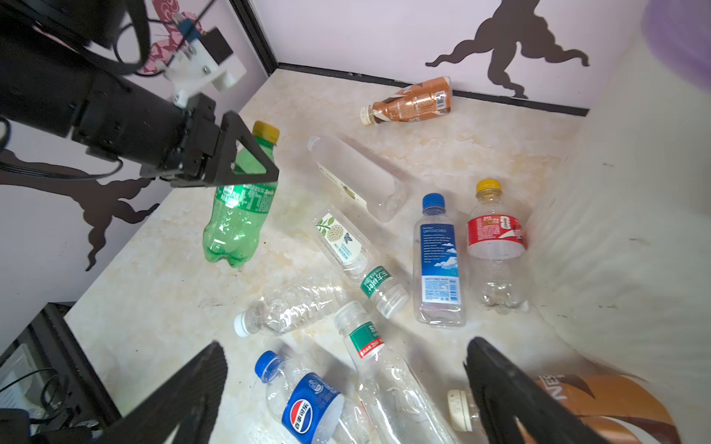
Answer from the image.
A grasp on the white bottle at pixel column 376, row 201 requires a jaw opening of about 63 millimeters.
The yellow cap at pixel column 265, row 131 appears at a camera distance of 285 millimeters.
